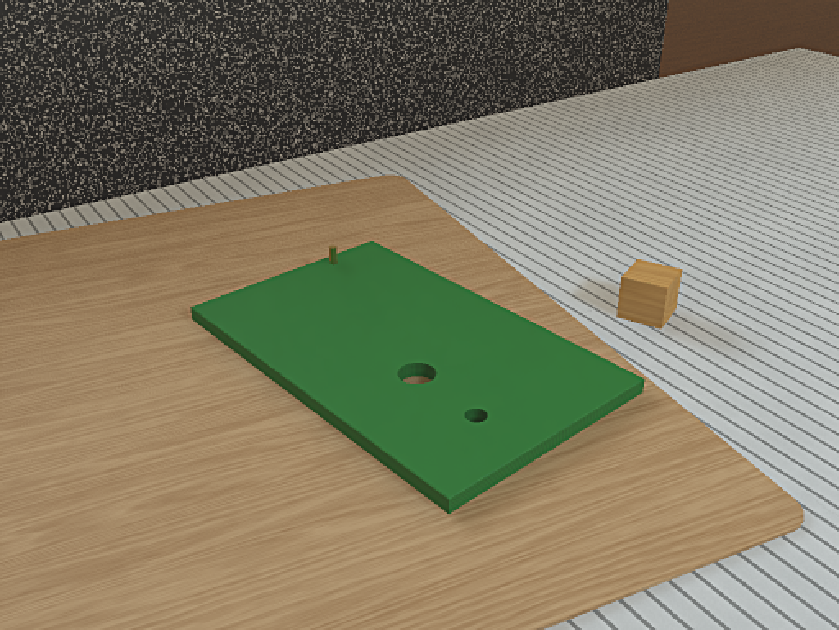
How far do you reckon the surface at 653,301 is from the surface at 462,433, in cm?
15.1
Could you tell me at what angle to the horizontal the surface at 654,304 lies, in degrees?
90
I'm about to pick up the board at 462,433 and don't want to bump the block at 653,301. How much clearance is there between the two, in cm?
5.0
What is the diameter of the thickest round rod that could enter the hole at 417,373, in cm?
1.9
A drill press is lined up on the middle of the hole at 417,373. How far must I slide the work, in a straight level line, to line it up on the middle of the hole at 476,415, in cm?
4.3
